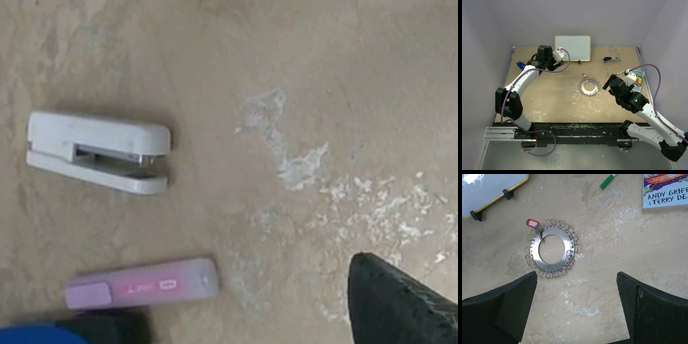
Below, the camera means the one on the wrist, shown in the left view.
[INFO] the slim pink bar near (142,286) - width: 2.4 centimetres.
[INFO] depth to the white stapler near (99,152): 37.8 centimetres.
